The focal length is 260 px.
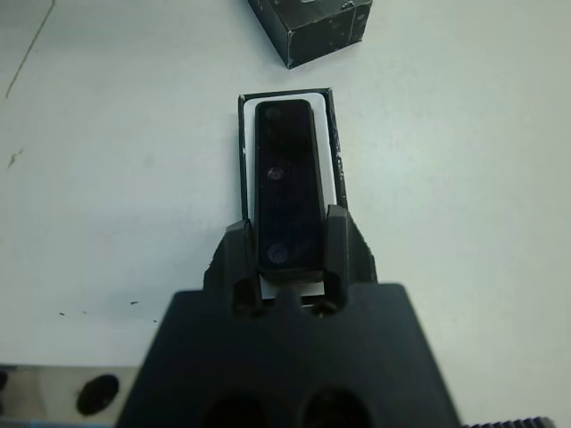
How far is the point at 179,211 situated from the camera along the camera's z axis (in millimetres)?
144

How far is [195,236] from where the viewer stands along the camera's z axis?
0.141 meters

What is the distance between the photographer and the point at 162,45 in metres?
0.167

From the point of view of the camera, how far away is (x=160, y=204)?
0.144 meters

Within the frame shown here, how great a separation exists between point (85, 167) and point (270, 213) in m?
0.117

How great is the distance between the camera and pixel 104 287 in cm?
13.4

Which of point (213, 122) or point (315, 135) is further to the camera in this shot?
point (213, 122)

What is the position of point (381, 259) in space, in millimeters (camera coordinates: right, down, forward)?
(46, 16, 140)

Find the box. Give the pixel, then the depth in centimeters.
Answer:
(243,134), 12.9 centimeters

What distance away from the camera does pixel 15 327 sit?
128 millimetres

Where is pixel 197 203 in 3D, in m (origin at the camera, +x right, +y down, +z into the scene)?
(-0.053, -0.014, 0.145)

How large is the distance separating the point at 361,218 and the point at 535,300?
0.326 ft

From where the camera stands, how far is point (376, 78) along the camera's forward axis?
0.540 feet

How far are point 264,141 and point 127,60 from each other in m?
0.120

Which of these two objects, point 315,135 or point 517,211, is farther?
point 517,211

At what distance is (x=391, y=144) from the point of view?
155 mm

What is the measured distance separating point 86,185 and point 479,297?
8.62 inches
